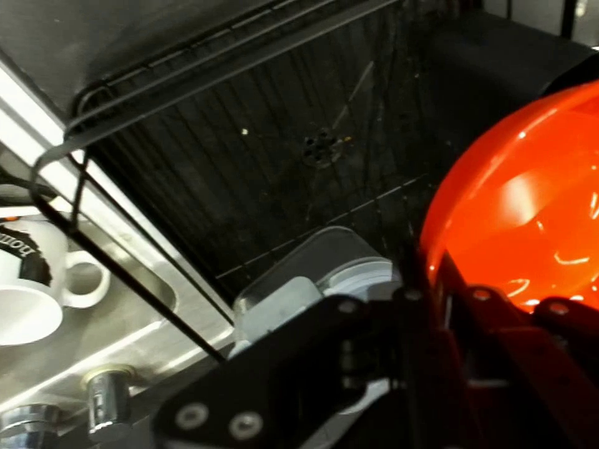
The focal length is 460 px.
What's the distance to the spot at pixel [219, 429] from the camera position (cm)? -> 8.2 centimeters
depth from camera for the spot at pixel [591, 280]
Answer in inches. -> 7.3 inches
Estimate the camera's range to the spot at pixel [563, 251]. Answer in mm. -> 182 millimeters
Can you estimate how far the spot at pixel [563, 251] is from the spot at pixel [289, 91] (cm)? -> 22.0 centimeters
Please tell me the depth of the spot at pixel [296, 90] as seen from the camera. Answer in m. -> 0.336 meters
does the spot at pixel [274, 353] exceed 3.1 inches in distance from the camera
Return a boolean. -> true
